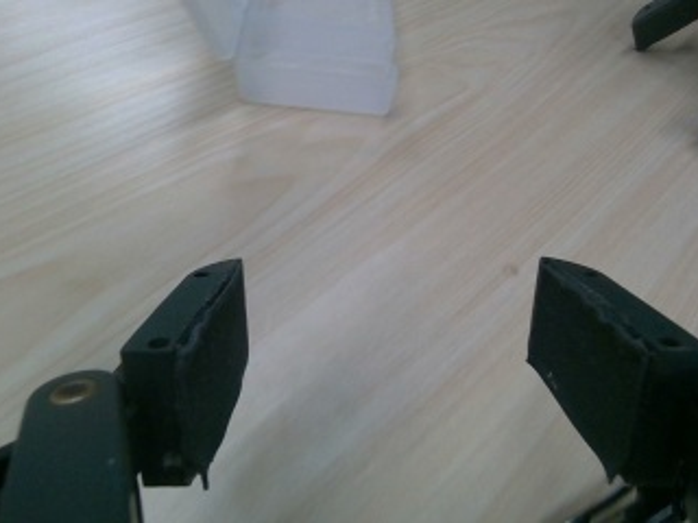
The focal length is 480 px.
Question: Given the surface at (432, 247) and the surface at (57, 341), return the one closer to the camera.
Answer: The surface at (57, 341)

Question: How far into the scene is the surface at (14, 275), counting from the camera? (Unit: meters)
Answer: Around 0.155 m

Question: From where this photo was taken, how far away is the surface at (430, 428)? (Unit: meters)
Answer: Around 0.145 m

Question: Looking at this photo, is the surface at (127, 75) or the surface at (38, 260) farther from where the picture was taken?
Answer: The surface at (127, 75)

